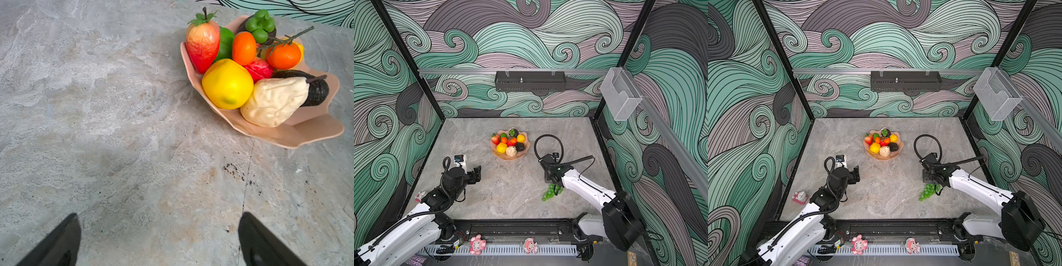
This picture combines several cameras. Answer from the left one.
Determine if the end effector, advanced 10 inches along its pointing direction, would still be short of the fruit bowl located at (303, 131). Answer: No
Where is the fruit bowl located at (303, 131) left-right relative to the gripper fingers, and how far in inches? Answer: Right by 8.2 inches
